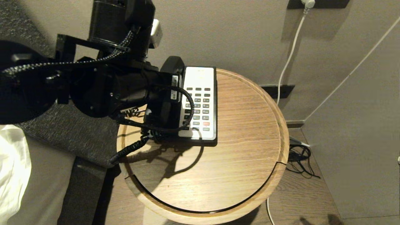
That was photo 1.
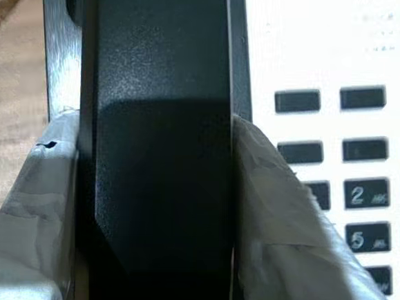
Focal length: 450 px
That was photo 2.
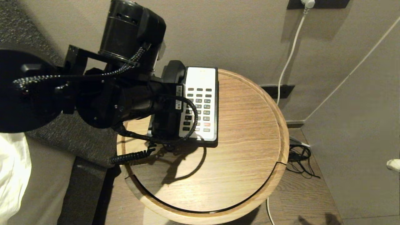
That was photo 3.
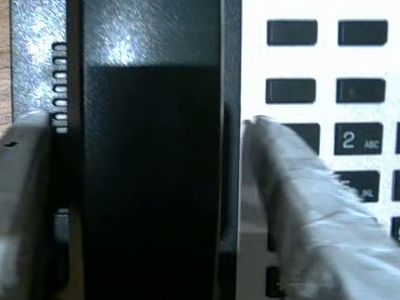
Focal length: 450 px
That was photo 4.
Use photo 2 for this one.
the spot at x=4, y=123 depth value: 20.9 cm
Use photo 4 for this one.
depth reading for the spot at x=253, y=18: 15.4 cm
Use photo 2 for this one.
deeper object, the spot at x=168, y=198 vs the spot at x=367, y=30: The spot at x=367, y=30
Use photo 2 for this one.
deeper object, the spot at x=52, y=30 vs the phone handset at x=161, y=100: The spot at x=52, y=30
